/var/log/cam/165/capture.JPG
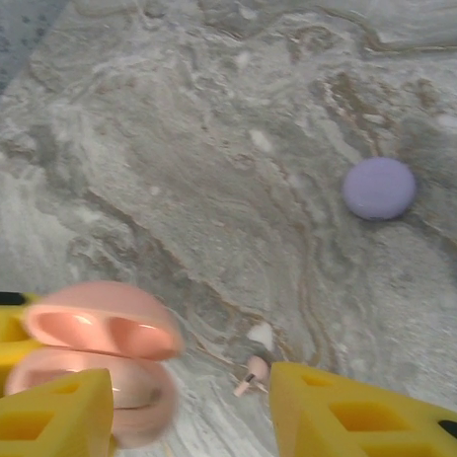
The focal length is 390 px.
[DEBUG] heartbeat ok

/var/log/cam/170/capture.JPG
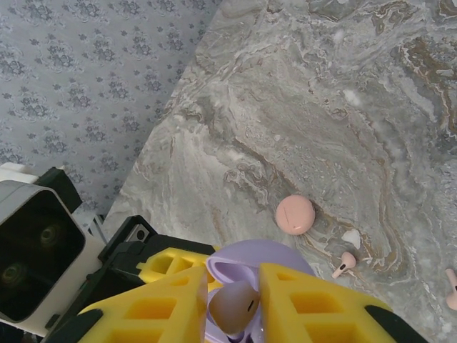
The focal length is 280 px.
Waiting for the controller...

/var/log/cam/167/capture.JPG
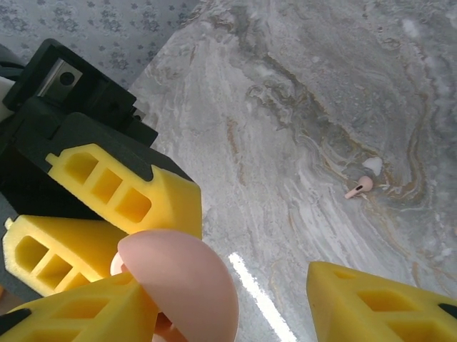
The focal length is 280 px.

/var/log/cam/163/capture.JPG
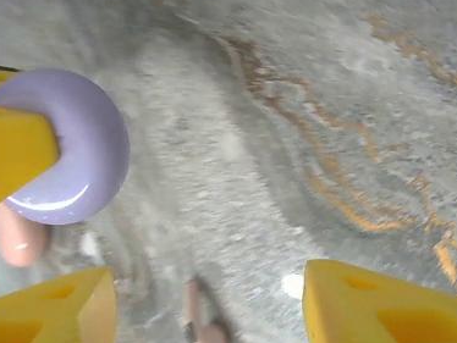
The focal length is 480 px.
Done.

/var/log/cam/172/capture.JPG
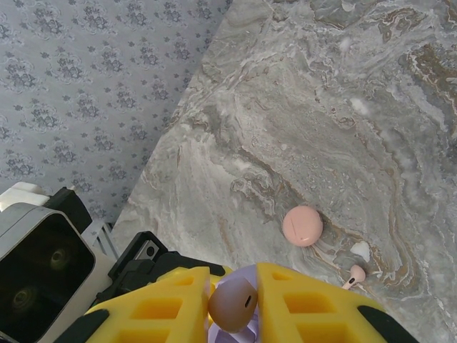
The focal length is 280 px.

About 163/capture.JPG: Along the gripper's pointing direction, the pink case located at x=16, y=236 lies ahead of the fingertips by 16 centimetres.
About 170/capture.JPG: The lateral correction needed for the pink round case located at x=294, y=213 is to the right.
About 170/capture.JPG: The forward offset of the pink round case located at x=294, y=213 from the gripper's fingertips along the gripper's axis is 22 centimetres.
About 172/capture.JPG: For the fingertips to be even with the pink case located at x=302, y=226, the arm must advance 20 centimetres.
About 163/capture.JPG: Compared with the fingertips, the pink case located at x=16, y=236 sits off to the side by 11 centimetres to the left.
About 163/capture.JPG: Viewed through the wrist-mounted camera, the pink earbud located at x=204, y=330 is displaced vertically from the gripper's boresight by 9 centimetres down.
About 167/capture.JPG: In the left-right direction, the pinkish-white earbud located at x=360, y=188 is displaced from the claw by 14 centimetres to the right.
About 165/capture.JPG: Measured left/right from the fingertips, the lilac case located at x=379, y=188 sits 14 centimetres to the right.
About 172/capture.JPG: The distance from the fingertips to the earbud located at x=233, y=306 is 1 centimetre.
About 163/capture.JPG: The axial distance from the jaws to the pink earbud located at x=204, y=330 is 6 centimetres.
